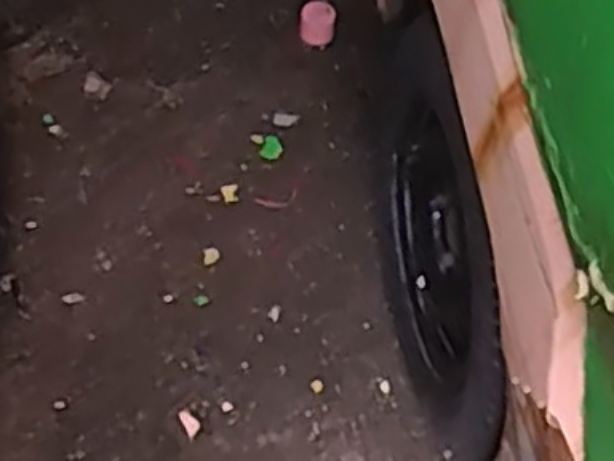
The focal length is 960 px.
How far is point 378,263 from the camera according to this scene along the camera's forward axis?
1.47 m

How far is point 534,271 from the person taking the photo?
80.7cm

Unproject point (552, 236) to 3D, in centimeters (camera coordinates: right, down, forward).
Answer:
(18.4, 0.2, 74.9)

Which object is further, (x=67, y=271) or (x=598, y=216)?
(x=67, y=271)

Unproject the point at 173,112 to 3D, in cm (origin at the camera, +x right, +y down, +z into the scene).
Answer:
(-22.4, -19.6, 158.0)

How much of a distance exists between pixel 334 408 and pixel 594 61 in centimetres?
84.7

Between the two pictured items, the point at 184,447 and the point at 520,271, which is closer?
the point at 520,271

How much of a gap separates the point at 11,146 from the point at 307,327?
567 mm

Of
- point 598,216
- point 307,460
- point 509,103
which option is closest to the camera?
point 598,216

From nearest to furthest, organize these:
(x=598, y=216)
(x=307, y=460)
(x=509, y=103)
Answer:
(x=598, y=216)
(x=509, y=103)
(x=307, y=460)

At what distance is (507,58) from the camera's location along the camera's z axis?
2.631 feet

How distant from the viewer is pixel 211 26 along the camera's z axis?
1.67 meters

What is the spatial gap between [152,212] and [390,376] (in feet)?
1.45

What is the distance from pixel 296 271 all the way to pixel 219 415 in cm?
24.2

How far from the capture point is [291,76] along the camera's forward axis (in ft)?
5.36

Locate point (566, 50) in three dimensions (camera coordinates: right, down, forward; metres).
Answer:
(0.184, -0.130, 0.695)

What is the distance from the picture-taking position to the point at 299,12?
163.9cm

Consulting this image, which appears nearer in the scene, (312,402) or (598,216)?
(598,216)

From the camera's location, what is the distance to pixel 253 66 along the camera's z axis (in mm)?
1633

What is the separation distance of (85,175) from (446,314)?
0.62m

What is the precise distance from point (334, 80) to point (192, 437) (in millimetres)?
641

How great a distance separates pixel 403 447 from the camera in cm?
138.3

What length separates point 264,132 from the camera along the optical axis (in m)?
1.58
